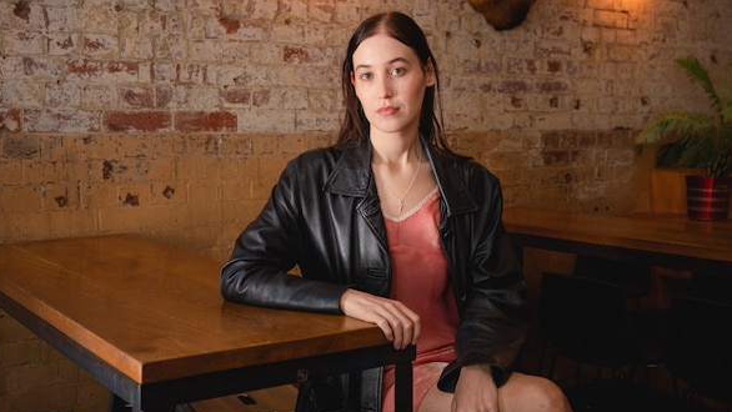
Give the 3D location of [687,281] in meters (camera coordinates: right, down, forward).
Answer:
(1.65, 0.39, 4.59)

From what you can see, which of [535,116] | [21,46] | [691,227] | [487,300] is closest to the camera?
[487,300]

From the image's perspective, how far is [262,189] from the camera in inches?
145

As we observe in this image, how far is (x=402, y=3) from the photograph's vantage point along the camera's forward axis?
162 inches

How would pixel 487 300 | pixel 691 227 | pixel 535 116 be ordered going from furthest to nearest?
1. pixel 535 116
2. pixel 691 227
3. pixel 487 300

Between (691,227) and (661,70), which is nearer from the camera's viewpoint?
(691,227)

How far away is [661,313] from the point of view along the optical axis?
12.8 ft

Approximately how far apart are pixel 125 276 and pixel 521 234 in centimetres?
192

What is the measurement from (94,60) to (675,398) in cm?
306

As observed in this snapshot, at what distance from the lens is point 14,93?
311cm

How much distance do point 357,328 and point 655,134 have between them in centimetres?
346

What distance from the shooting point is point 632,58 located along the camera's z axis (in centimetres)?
506

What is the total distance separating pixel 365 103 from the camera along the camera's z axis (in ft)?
7.45

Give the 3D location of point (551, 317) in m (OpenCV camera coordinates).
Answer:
(0.75, 0.45, 3.59)

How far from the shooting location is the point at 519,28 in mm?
4563

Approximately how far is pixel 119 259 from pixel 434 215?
3.50 ft

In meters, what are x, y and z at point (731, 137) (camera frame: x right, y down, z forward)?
(1.96, -0.36, 4.84)

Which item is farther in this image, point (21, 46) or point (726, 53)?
point (726, 53)

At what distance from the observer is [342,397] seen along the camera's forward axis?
202 centimetres

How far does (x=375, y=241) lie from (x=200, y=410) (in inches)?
25.0

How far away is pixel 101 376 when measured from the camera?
1.73 meters

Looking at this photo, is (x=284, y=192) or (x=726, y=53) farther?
(x=726, y=53)

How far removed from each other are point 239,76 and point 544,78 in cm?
181
